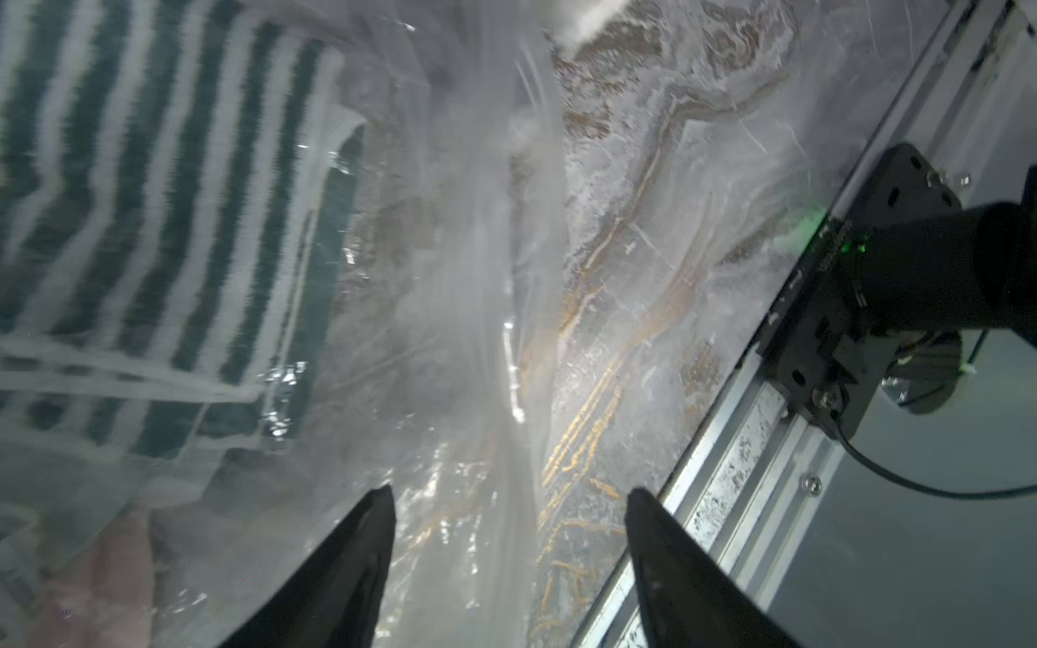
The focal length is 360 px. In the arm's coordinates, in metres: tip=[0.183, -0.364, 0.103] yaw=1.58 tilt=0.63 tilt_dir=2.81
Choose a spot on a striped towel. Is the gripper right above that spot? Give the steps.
Striped towel: at (141, 214)
Going straight down, the gripper lands at: (470, 438)
Offset right in the picture ≈ -0.140 m
Offset up in the picture ≈ 0.094 m
Picture right, in the arm's axes = (cos(yaw), sin(yaw)) = (cos(1.58), sin(1.58)) = (-0.009, 1.000)
Picture up, in the arm's axes = (-sin(yaw), cos(yaw)) = (-1.000, -0.009)
Move = offset right * picture right + offset up * picture up = -0.140 * (-0.009, 1.000) + 0.094 * (-1.000, -0.009) = (-0.093, -0.141) m
New position = tip + move = (0.183, -0.364) + (-0.093, -0.141) = (0.090, -0.505) m
Distance to move = sqrt((-0.093)^2 + (-0.141)^2) = 0.169 m
Lined up (within 0.02 m)? 0.169 >= 0.02, so no
